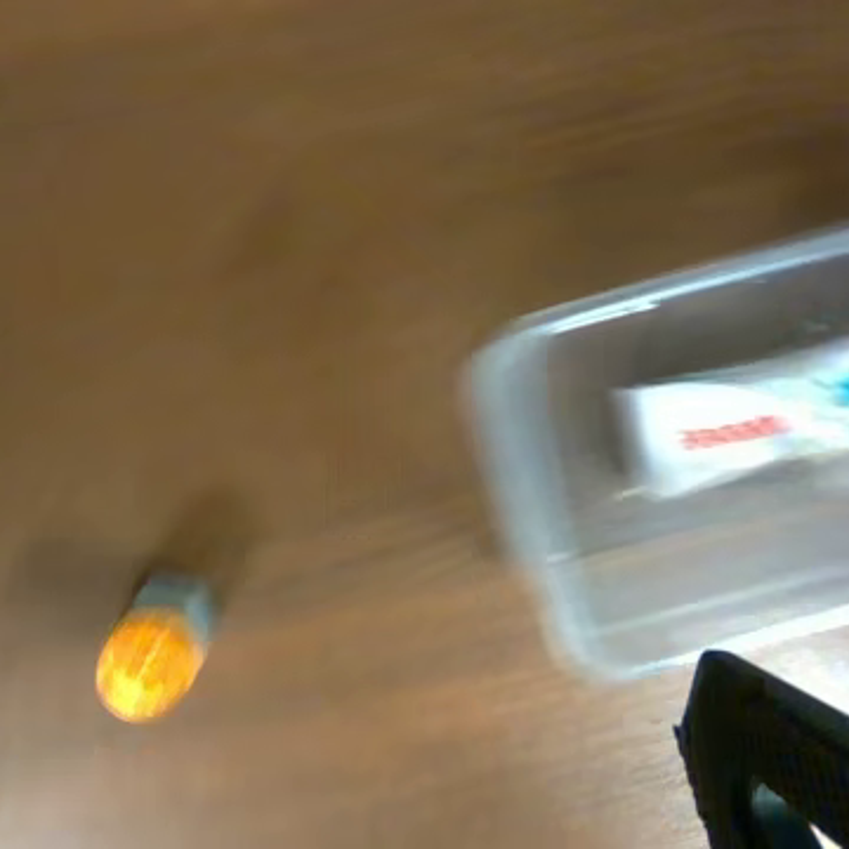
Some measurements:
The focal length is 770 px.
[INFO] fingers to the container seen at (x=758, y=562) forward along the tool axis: 232mm
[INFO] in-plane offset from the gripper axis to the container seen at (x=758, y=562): 210mm to the right and 149mm down
